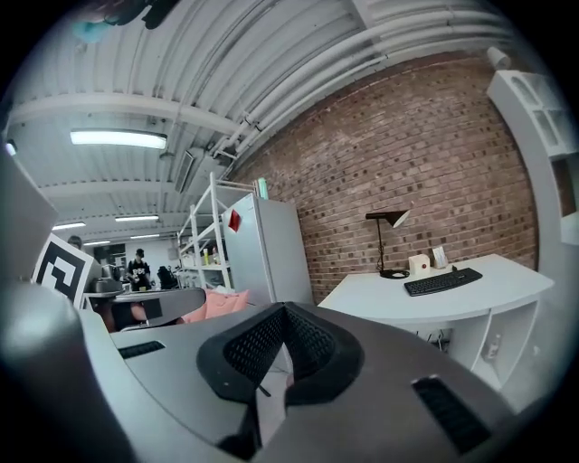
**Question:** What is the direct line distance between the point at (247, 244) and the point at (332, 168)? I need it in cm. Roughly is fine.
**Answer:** Taking depth into account, the point at (247, 244) and the point at (332, 168) are 94 centimetres apart.

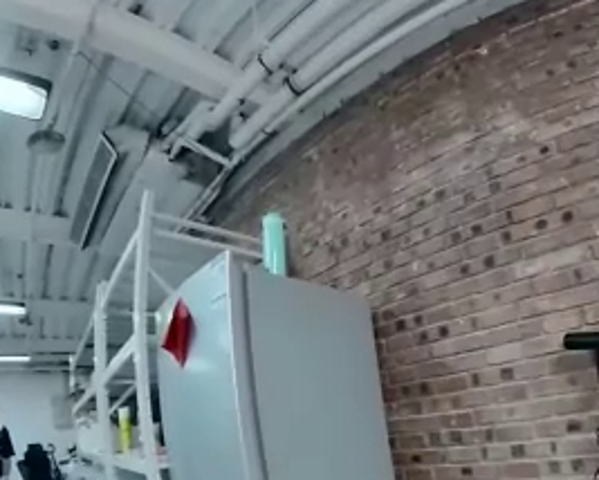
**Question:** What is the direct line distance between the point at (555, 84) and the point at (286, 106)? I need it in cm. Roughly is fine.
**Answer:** Taking depth into account, the point at (555, 84) and the point at (286, 106) are 108 centimetres apart.

